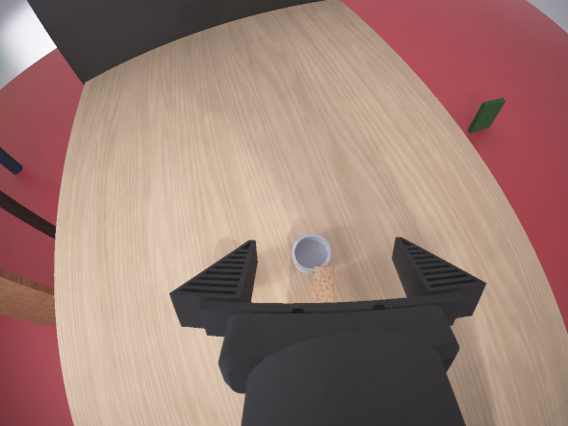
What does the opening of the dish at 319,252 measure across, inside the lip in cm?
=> Approximately 5.4 cm
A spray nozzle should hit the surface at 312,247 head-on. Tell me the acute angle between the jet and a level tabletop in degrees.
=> Approximately 90 degrees
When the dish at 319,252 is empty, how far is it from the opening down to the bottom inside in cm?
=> Approximately 2.1 cm
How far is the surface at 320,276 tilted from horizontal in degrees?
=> Approximately 0 degrees
